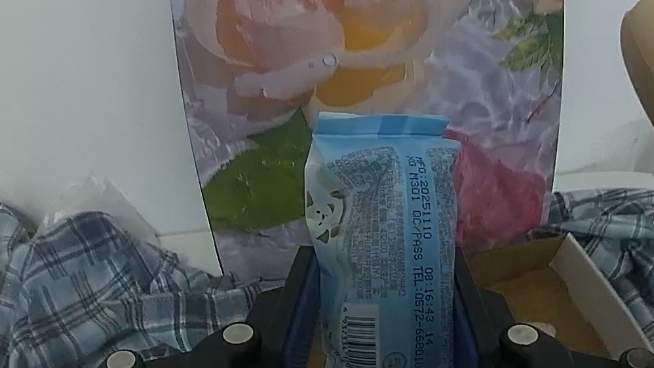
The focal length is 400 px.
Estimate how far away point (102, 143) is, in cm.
29.9
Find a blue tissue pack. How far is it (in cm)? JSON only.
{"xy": [378, 176], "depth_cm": 9.6}
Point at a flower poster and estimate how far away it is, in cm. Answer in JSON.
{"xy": [385, 2], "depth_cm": 26.4}
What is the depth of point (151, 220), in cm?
35.4
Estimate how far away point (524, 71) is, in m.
0.297
